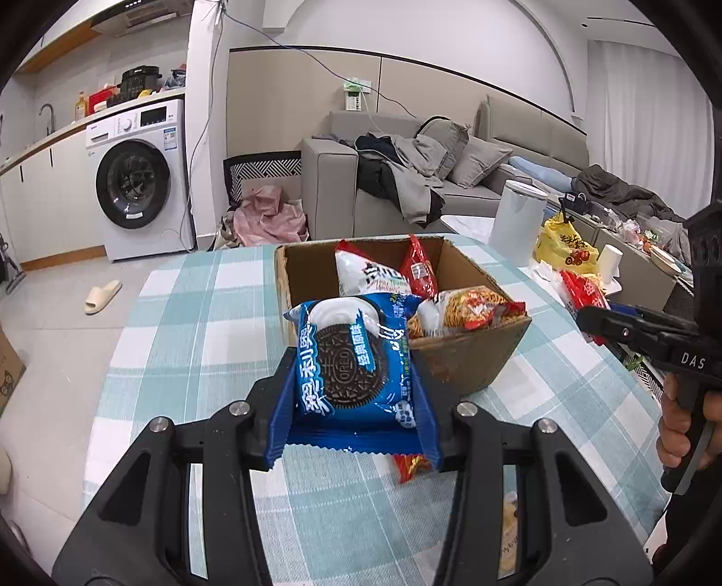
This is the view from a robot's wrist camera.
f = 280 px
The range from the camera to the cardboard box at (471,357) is 249 millimeters.
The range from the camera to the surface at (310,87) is 1639 millimeters.
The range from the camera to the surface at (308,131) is 1839 millimeters.
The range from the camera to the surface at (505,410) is 296 millimeters.
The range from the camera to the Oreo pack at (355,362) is 109 millimeters.
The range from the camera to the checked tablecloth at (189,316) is 383 millimeters.
